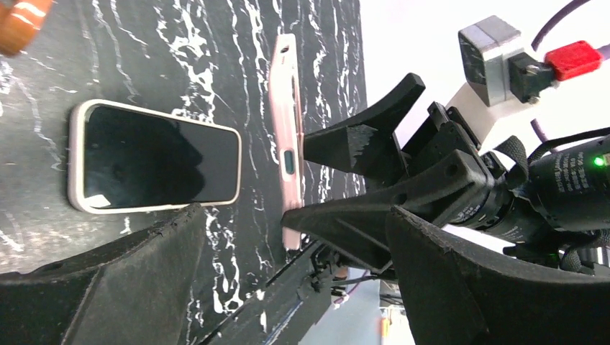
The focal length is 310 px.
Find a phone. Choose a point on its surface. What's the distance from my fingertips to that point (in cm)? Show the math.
Where the fingertips would meet: pixel (294, 212), depth ≈ 14.9 cm
Phone: pixel (151, 164), depth ≈ 23.3 cm
Forward = object depth - fingertip depth = 23.3 - 14.9 = 8.4 cm
Right of the fingertips ≈ -10.9 cm
Down from the fingertips ≈ -2.6 cm
Total distance = √(forward² + right² + down²) = √(8.4² + (-10.9)² + (-2.6)²) = 14.0 cm
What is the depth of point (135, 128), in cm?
22.2
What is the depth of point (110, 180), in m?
0.21
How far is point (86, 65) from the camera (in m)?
0.20
